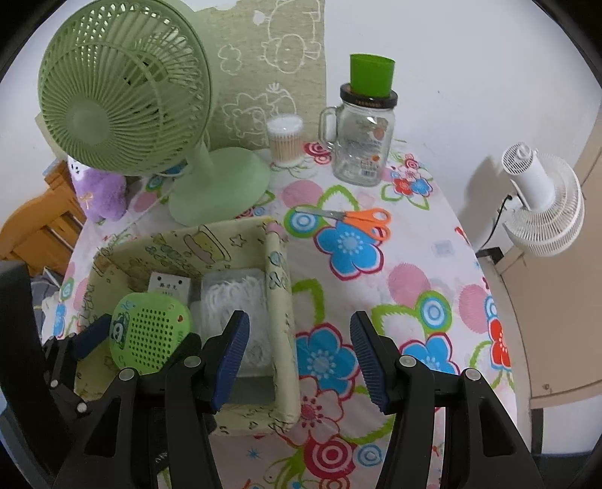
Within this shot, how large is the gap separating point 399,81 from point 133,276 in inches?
19.71

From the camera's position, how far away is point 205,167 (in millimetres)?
296

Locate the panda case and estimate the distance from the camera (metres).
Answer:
(151, 333), 0.145 metres

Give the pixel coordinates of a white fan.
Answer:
(542, 203)

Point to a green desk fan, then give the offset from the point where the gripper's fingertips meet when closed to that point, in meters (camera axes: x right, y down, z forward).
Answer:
(151, 113), offset (-0.113, -0.146, -0.006)

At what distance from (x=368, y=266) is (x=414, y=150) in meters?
0.353

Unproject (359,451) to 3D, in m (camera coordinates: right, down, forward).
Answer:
(0.057, 0.182, 0.156)

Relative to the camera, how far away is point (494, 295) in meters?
0.913

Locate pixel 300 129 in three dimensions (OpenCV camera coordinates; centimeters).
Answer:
(0.2, -18.9, 30.4)

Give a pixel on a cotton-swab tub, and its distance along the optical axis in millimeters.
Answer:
[285,141], 310 millimeters

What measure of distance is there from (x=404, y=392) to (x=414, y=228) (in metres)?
0.259

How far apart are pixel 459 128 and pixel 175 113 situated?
54.5 centimetres

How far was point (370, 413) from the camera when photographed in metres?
0.176

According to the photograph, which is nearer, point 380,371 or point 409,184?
point 380,371

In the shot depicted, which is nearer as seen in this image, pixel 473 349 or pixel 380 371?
pixel 380 371

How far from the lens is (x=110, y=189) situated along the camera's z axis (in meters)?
0.293

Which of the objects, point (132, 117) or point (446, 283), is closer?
point (132, 117)

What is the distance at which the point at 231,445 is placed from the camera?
165mm

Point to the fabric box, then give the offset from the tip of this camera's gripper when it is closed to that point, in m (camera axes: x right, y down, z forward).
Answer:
[278,301], offset (-0.014, -0.010, 0.013)

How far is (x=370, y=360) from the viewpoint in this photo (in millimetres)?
85

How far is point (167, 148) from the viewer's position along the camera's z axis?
6.67 inches

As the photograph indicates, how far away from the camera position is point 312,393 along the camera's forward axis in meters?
0.192
